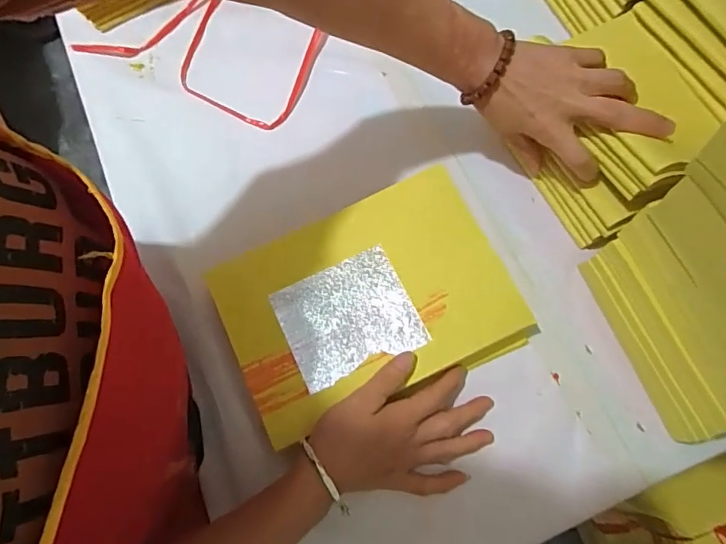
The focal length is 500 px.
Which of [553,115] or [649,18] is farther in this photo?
[649,18]

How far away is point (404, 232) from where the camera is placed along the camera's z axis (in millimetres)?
432

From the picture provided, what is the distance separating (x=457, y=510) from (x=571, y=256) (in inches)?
9.40

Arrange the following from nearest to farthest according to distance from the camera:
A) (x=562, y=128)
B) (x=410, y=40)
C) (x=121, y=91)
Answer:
(x=410, y=40) < (x=562, y=128) < (x=121, y=91)

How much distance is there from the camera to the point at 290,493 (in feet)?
1.155

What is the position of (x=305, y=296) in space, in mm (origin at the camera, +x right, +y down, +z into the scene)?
(-48, 20, 415)

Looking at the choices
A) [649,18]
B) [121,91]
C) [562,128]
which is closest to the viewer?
[562,128]

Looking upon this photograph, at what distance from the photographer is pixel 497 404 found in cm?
41.6

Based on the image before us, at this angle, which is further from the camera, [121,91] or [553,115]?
[121,91]

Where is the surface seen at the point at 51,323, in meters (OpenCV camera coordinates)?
(-0.129, 0.021, 0.207)

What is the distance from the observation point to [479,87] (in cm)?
38.9

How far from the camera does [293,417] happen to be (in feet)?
1.258

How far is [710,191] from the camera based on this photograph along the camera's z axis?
11.62 inches

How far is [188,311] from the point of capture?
43.7cm

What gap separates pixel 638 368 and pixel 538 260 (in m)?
0.121

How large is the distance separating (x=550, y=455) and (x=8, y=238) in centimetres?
38.6

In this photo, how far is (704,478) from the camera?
0.794 metres

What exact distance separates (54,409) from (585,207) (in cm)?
40.5

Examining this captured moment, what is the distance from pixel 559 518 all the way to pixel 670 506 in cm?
55.2

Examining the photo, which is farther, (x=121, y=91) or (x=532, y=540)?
(x=121, y=91)

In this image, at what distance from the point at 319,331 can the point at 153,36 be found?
1.319 feet

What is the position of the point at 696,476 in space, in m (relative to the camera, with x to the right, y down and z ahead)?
(0.531, 0.325, 0.797)

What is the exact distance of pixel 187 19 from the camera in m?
0.562
